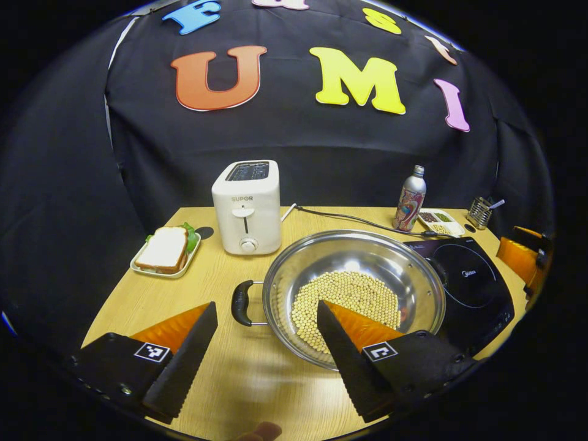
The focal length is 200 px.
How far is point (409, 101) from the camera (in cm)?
42.8
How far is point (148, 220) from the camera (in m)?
0.639
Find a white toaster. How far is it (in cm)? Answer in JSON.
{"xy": [246, 190], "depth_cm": 30.3}
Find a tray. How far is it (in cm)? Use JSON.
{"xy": [135, 268], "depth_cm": 31.3}
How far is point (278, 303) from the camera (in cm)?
24.7
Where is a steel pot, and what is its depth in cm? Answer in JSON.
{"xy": [344, 250], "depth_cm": 31.5}
